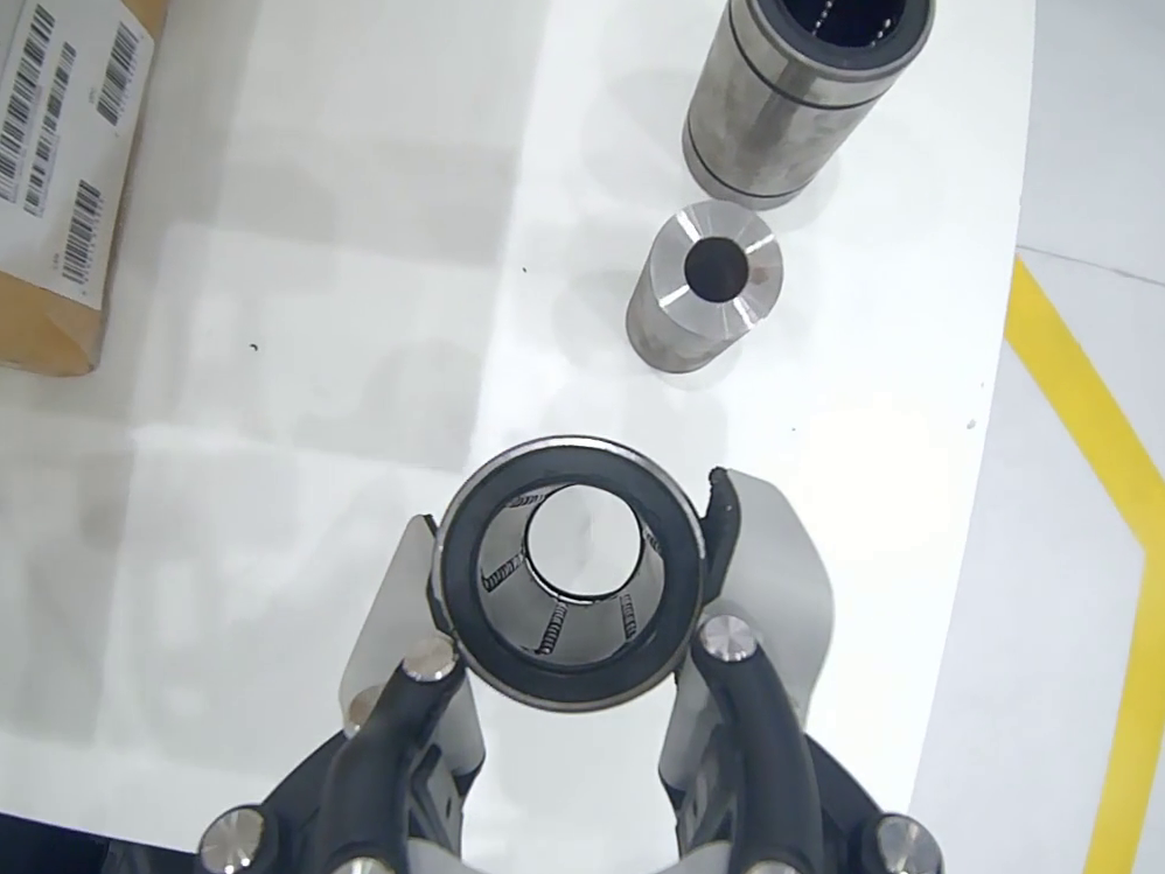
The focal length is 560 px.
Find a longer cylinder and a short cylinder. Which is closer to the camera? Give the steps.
Longer cylinder: at (806, 63), depth ≈ 12.9 cm
Short cylinder: at (706, 292), depth ≈ 15.4 cm
Comparison: 12.9 < 15.4
Closer to the camera: longer cylinder
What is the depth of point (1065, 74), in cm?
79.2
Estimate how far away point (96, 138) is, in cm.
16.6
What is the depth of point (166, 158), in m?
0.187
